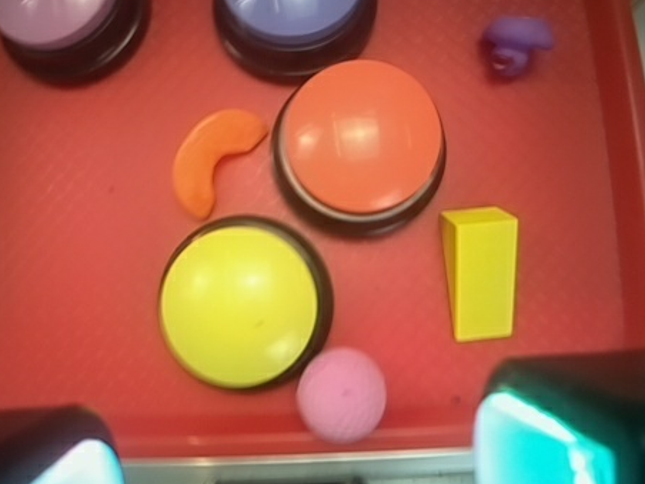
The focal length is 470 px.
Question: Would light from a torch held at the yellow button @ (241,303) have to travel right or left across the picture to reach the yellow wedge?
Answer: right

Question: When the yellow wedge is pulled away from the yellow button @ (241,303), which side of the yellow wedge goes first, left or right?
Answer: right

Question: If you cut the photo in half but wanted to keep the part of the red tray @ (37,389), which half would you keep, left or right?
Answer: left

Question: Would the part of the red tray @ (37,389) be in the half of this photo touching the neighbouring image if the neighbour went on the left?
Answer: yes

